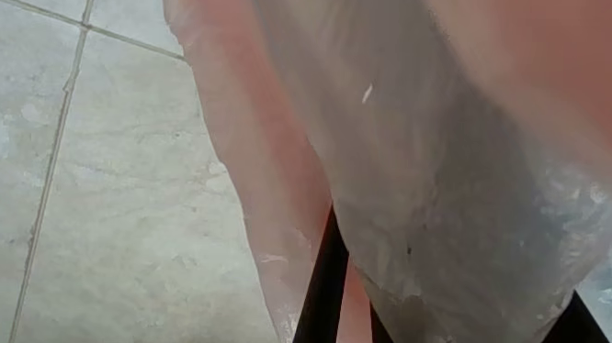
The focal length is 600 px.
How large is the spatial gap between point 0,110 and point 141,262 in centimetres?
15.2

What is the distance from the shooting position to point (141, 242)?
0.458 meters

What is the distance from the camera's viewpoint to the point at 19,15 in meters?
0.340

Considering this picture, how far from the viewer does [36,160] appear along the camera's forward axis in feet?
1.322

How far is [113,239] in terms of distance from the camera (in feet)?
1.486

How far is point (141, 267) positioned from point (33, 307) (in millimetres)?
97

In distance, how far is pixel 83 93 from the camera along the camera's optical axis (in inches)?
14.68

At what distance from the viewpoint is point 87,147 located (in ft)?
1.309

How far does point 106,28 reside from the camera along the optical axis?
0.347m

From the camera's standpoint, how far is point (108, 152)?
0.402 meters

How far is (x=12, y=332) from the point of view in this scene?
50.8 centimetres

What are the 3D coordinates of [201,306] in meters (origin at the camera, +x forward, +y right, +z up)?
(0.512, -0.088, -0.116)

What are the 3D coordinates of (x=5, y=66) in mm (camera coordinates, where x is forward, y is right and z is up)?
(359, -169, 59)

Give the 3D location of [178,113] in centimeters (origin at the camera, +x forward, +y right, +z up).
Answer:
(38.7, -7.9, 3.6)
